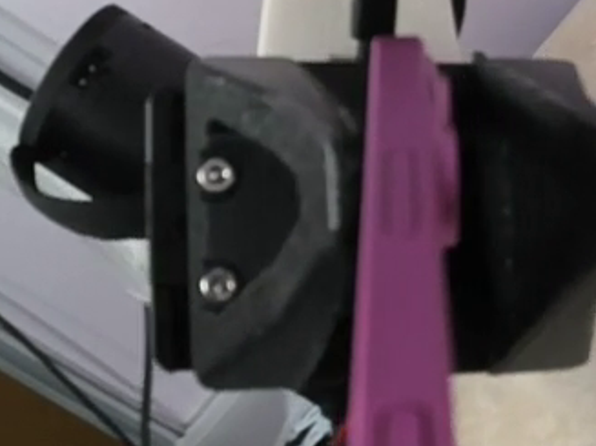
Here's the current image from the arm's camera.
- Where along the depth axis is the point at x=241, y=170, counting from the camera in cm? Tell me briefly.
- I'd say 17.2 cm.
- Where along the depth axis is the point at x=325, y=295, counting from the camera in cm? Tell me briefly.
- I'd say 13.3 cm.
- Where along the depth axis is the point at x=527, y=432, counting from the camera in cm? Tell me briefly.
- I'd say 42.8 cm.
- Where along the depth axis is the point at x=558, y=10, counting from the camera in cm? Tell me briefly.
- I'd say 70.9 cm.
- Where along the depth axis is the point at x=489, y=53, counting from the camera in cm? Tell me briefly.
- I'd say 72.5 cm.
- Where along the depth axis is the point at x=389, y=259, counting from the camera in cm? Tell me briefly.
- I'd say 8.5 cm.
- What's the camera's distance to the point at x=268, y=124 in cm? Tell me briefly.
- The depth is 14.1 cm.
